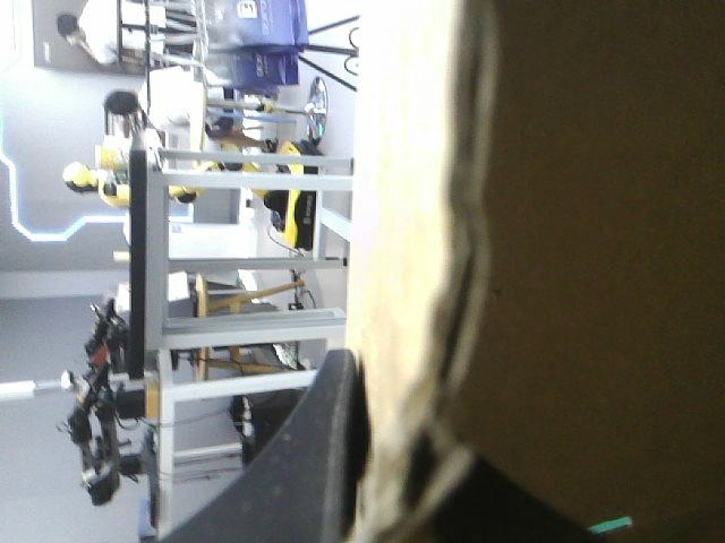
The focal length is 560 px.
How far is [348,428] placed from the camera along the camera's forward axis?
3.42 inches

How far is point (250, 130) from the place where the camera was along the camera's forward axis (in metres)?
5.722

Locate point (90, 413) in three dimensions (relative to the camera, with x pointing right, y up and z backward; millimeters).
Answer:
(-1023, -651, -2160)

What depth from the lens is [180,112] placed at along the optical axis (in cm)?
432.3

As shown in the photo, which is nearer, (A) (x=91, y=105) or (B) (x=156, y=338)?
(B) (x=156, y=338)

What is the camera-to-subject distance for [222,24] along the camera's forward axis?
90.00 inches

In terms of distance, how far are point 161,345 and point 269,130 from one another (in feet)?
12.667

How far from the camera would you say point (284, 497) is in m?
0.067

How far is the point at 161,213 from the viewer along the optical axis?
2.130 meters

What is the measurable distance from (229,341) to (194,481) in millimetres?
1266

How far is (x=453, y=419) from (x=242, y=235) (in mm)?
5998

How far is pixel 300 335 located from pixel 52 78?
3679 millimetres

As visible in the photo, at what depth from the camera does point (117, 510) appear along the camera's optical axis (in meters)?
3.237

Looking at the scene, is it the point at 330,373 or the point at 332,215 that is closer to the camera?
the point at 330,373

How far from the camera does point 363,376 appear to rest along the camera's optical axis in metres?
0.111

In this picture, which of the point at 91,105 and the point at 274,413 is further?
the point at 91,105

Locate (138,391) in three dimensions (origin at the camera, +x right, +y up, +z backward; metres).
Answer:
(-0.873, -0.593, -2.246)
